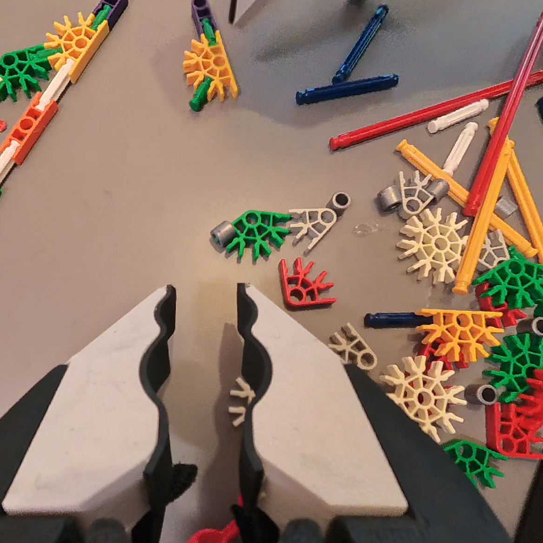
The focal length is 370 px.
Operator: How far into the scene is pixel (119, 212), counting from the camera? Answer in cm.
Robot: Approximately 18.4 cm.
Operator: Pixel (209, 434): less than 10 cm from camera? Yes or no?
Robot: No.
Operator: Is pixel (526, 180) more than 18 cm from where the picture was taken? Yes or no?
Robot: Yes.
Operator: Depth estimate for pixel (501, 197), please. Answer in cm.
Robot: Approximately 21.7 cm.
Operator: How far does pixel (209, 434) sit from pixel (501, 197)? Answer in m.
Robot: Approximately 0.185 m.
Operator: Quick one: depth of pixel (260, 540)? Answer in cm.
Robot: Approximately 14.7 cm.
